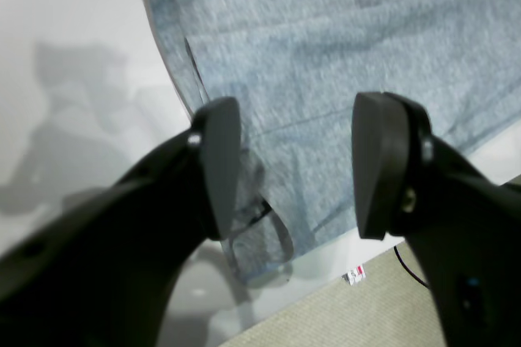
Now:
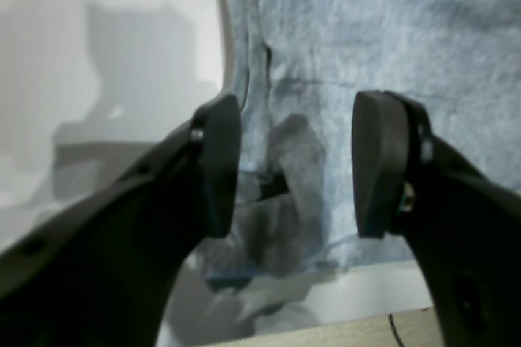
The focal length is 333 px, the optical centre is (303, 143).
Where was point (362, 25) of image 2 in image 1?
[282, 83]
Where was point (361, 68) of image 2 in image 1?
[292, 111]
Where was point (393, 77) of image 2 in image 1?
[315, 108]
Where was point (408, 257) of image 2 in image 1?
hidden
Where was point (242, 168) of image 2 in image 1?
[239, 205]
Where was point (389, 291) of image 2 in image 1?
[364, 244]
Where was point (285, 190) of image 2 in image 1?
[269, 209]
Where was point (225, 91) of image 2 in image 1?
hidden
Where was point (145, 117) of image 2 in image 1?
hidden
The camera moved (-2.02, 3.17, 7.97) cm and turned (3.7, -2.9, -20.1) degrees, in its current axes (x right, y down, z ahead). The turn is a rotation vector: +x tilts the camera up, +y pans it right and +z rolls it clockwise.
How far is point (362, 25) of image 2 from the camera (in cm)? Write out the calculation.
In image 1: (282, 83)
Lens distortion: small
Without the rotation = (282, 83) rotated by (-3.7, 2.9, 20.1) degrees = (317, 104)
Parallax in y = 104 - 25 = 79 px
Pixels from centre = 104 - 143 = -39 px
Depth = (focal length * move down - pixels from centre * move ahead) / parallax = (333 * 3.17 - (-39) * 7.97) / 79 = (1055.61 - (-310.83)) / 79 = 1366.44 / 79 = 17.3 cm
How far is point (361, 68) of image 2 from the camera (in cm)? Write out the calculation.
In image 1: (292, 111)
Lens distortion: small
Without the rotation = (292, 111) rotated by (-3.7, 2.9, 20.1) degrees = (316, 133)
Parallax in y = 133 - 68 = 65 px
Pixels from centre = 133 - 143 = -10 px
Depth = (focal length * move down - pixels from centre * move ahead) / parallax = (333 * 3.17 - (-10) * 7.97) / 65 = (1055.61 - (-79.7)) / 65 = 1135.31 / 65 = 17.5 cm
